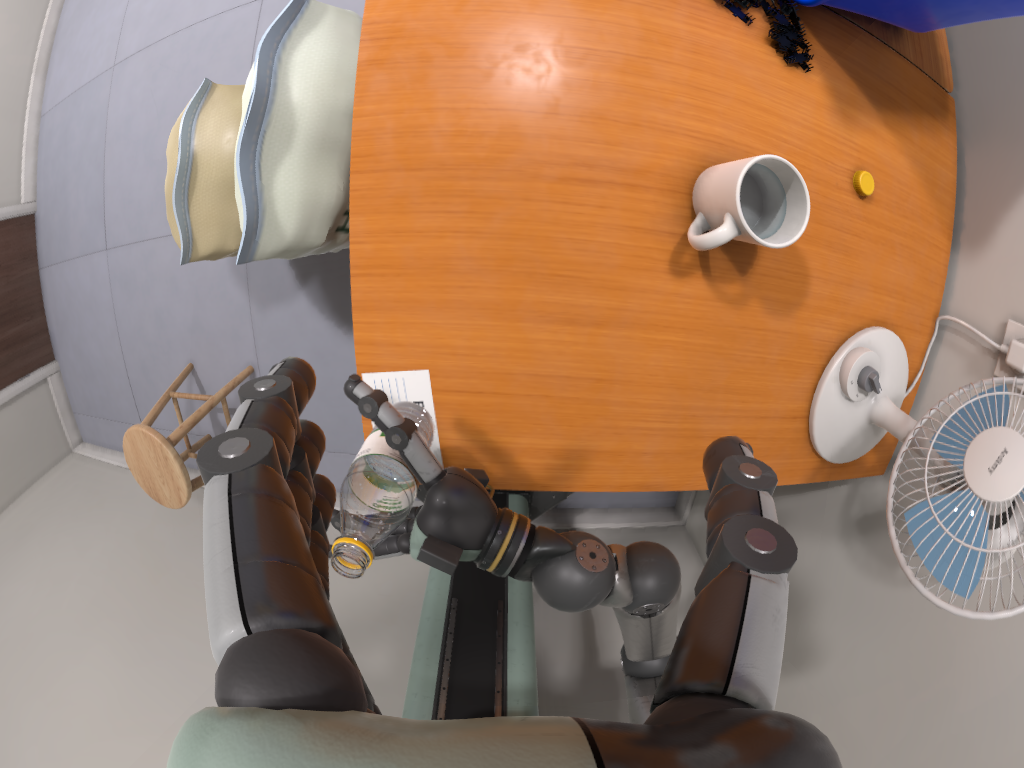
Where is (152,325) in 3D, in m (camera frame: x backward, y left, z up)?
(-1.150, 1.395, 0.227)

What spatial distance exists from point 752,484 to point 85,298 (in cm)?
223.7

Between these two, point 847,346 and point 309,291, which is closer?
point 847,346

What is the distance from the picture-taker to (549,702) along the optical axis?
2.495ft

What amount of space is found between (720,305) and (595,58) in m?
0.28

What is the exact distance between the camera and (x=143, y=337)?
1.17m

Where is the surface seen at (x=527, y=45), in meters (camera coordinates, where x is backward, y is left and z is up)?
(-0.295, -0.015, 0.319)

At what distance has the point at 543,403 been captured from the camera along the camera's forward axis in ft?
1.44

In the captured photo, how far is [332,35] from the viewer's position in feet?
1.23

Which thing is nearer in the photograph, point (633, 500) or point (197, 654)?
point (197, 654)

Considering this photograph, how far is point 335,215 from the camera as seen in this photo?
1.691 ft

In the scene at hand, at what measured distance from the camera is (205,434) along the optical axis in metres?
1.33

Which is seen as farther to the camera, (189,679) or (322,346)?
(322,346)

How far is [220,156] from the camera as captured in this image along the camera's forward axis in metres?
0.53

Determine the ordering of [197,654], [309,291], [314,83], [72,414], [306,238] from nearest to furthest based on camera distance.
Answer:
[314,83] → [306,238] → [197,654] → [309,291] → [72,414]

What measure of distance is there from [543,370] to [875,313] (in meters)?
0.46

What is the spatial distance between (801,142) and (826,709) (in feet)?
3.31

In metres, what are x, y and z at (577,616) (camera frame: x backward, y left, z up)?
(-1.010, -0.183, -0.649)

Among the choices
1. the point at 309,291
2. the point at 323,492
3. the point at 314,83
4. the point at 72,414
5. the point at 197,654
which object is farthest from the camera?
the point at 72,414

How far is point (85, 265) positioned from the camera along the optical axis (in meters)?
1.03

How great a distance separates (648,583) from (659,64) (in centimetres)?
49.4

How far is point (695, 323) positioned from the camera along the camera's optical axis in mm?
403

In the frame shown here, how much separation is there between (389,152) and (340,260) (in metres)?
0.86
